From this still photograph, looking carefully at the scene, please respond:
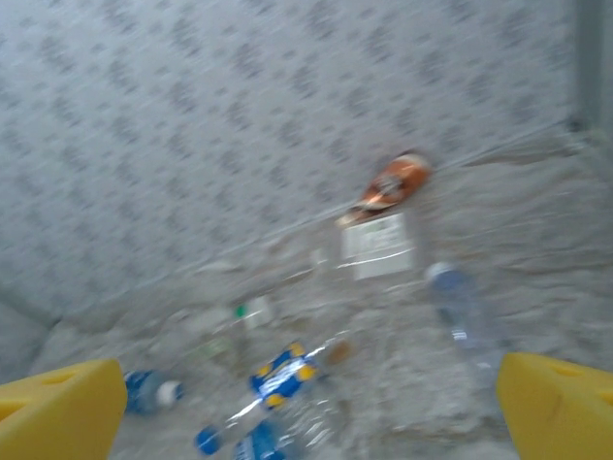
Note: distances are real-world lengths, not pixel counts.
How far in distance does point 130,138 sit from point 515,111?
61.8 cm

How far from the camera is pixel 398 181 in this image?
593 millimetres

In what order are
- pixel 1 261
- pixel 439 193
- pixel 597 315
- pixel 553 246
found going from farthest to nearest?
pixel 1 261 > pixel 439 193 > pixel 553 246 > pixel 597 315

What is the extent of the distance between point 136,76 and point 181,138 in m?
0.110

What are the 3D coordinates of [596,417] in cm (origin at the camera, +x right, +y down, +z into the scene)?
(4.9, 3.2, 6.3)

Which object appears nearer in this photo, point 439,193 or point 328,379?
point 328,379

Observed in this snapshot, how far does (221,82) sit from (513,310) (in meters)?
0.491

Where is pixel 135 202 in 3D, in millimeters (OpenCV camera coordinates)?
(-318, -51, 701)

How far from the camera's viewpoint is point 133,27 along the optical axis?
0.503m

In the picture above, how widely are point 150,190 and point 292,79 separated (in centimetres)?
32.8

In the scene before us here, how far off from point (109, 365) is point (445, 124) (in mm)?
619

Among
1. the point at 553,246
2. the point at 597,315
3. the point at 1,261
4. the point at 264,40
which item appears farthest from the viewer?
the point at 1,261

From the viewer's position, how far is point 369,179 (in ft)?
2.218

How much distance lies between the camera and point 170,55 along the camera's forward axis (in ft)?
1.734

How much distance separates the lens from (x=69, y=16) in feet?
1.619

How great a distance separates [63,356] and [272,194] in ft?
1.873

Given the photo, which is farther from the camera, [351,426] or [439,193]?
[439,193]

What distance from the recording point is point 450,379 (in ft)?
1.349

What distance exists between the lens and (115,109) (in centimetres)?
58.0

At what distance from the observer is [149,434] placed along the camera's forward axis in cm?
55.2

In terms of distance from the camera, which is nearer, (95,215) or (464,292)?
(464,292)

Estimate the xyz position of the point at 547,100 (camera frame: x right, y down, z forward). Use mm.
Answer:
(375, -201, 583)

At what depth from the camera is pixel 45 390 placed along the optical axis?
0.073 m
